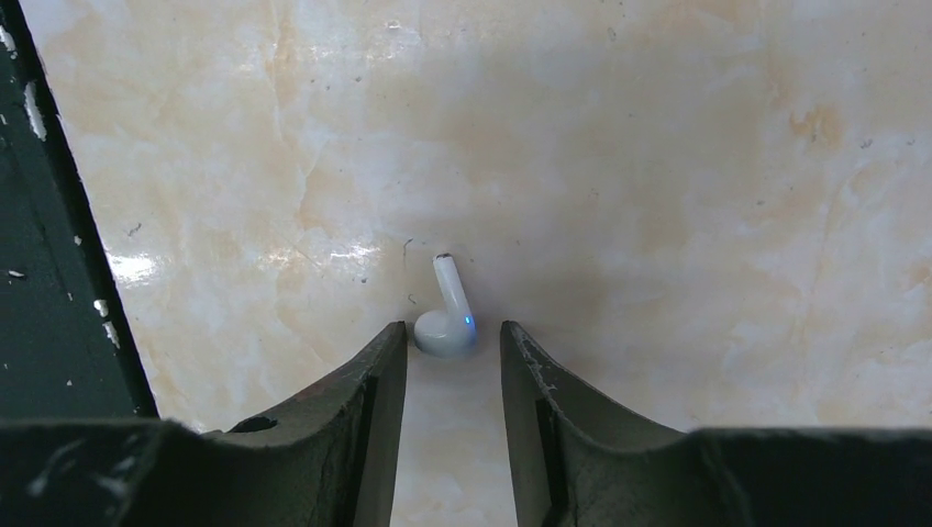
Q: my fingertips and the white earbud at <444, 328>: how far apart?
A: Around 0.4 cm to the white earbud at <444, 328>.
